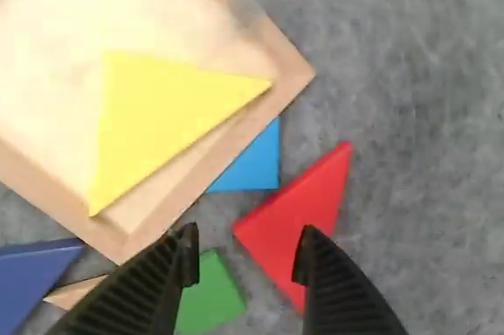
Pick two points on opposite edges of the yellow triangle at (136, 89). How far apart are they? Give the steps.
True span ≈ 4.7 cm
Endpoints: (111, 55), (181, 150)
Span in the image = √((181 - 111)² + (150 - 55)²) = 118 px
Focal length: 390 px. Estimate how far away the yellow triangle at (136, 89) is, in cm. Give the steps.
Depth = focal length · true span / span in the image = 390 · 4.7 / 118 = 15.5 cm
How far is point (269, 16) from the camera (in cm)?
16.8
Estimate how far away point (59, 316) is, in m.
0.184
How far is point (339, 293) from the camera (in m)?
0.097
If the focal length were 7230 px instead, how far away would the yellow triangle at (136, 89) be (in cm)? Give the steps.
Depth = focal length · true span / span in the image = 7230 · 4.7 / 118 = 288.0 cm
